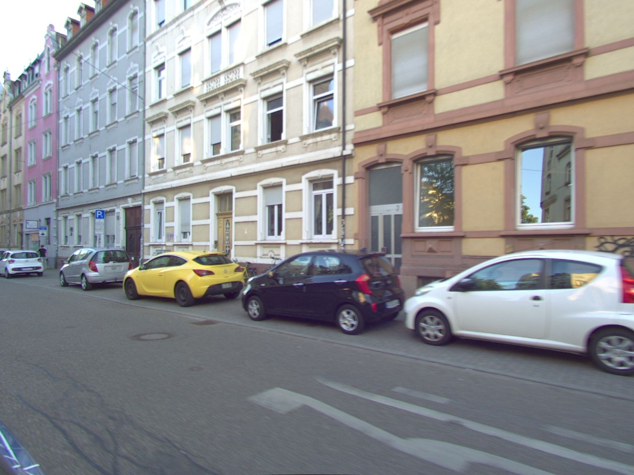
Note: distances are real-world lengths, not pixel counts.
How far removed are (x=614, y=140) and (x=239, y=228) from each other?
1216cm

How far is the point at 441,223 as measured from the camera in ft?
41.9

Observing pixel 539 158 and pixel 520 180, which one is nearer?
pixel 520 180

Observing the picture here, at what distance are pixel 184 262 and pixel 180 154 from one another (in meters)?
10.0

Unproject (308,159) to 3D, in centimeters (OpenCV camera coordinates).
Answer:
(-29, -255, 1332)

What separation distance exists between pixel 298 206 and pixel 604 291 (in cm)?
1003

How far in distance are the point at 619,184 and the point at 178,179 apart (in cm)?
1679

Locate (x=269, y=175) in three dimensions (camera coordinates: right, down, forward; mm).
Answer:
(-1775, -2280, 14784)

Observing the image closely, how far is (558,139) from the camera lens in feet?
29.9

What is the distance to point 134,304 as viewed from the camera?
1130 cm

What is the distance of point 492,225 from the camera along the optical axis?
971cm

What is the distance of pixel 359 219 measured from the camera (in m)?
12.1

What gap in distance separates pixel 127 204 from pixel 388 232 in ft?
54.0

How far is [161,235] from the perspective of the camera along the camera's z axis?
2019cm

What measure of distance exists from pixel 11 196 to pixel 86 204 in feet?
64.9

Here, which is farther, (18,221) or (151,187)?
(18,221)

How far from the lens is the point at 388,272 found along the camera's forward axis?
7.43 meters

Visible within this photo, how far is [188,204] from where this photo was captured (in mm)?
18669

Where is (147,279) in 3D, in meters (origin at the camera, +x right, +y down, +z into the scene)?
(-4.92, 1.18, 11.38)

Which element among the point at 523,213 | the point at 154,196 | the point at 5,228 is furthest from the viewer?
the point at 5,228

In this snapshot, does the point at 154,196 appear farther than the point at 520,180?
Yes

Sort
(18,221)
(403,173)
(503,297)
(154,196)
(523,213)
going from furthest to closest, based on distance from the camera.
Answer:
(18,221)
(154,196)
(403,173)
(523,213)
(503,297)

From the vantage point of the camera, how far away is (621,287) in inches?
188
